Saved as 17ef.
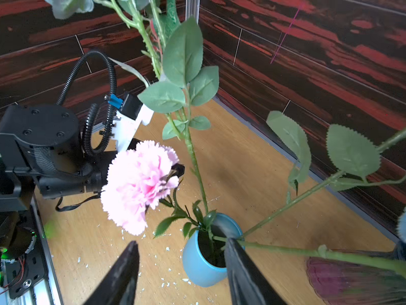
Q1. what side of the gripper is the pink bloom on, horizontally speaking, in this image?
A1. left

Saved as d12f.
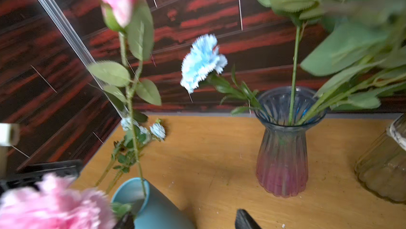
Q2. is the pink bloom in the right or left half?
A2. left

